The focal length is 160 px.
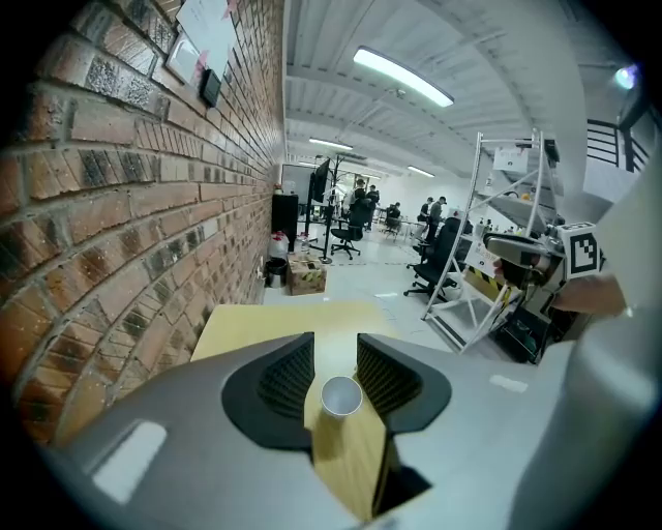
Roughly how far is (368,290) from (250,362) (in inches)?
81.96

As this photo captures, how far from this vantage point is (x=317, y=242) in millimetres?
3355

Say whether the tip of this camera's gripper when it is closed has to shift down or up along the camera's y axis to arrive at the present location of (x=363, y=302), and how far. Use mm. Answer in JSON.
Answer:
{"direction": "down", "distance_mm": 126}

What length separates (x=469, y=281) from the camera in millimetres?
1217

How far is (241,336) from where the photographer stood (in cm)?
38.8

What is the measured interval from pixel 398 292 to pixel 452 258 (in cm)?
95.6

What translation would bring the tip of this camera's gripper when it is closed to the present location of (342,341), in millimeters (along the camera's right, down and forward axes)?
(21, 193, 327)

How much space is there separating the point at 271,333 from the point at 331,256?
256.3 cm

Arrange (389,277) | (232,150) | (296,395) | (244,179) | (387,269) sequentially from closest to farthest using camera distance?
(296,395) → (232,150) → (244,179) → (389,277) → (387,269)

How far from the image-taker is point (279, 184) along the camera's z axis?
7.873ft

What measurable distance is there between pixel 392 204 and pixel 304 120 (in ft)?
10.594

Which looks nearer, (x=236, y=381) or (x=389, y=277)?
(x=236, y=381)

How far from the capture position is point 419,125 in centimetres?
231.7

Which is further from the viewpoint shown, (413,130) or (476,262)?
(413,130)

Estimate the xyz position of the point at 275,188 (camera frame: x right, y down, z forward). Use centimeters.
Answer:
(-94.9, -116.3, 237.6)

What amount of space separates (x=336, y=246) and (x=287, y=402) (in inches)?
126.02

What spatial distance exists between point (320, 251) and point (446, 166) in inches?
177.06

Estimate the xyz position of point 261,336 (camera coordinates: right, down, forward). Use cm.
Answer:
(-20.9, 22.7, 40.4)

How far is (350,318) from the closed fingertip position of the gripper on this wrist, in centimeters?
45.3

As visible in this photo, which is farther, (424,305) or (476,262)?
(424,305)

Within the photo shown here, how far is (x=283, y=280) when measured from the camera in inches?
73.49

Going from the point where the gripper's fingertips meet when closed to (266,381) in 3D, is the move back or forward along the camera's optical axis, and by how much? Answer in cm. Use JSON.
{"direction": "back", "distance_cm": 4.8}

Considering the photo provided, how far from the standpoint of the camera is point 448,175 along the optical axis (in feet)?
13.078

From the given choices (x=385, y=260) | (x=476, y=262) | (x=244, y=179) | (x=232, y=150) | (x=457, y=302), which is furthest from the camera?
(x=385, y=260)

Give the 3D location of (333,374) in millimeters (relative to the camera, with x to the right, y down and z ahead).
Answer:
(1, 286, 337)

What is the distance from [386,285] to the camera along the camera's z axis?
2236mm

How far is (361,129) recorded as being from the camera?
2.972m
